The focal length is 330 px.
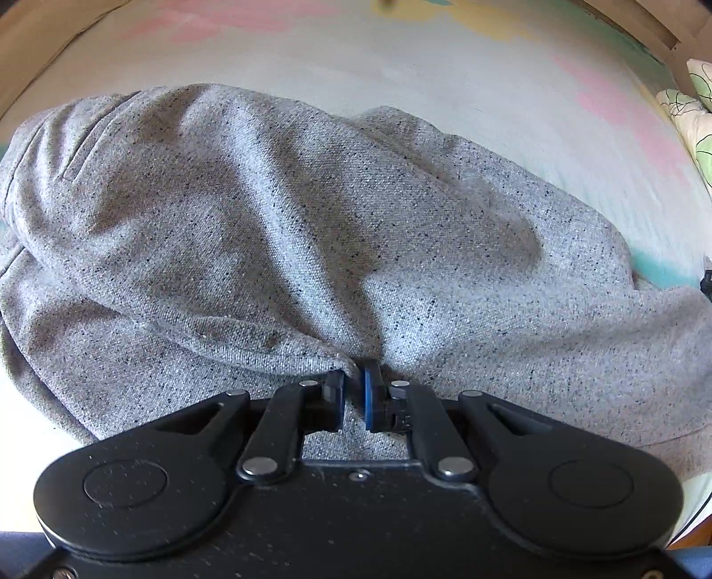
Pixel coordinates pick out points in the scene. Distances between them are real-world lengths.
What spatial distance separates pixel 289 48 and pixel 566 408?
0.364 m

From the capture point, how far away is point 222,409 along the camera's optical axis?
3.23 inches

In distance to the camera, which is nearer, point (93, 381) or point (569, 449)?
point (569, 449)

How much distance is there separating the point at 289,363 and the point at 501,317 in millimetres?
106

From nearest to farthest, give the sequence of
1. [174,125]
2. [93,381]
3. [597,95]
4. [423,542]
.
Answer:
[423,542] → [93,381] → [174,125] → [597,95]

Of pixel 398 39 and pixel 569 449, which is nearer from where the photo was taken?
pixel 569 449

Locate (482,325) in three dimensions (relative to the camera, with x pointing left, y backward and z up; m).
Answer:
(-0.059, -0.158, -0.015)

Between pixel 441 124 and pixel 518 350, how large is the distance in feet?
0.630

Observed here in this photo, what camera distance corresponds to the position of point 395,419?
104mm

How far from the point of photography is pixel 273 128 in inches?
6.59

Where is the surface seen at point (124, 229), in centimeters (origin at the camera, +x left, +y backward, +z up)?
(12.2, -13.8, 3.3)

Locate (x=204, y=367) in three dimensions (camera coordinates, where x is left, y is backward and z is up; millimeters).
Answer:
(68, -131, -31)

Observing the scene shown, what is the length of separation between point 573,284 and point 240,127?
8.68 inches

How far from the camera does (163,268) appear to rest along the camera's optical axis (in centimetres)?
13.6

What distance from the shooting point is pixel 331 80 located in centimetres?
24.4

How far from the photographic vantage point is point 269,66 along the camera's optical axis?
0.791 ft

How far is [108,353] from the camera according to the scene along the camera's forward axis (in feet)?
0.418

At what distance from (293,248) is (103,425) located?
12.9 centimetres

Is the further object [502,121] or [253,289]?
[502,121]

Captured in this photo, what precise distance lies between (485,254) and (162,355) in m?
0.172

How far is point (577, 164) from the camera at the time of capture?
266mm

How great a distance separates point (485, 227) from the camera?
0.182m

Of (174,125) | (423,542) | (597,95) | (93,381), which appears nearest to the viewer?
(423,542)
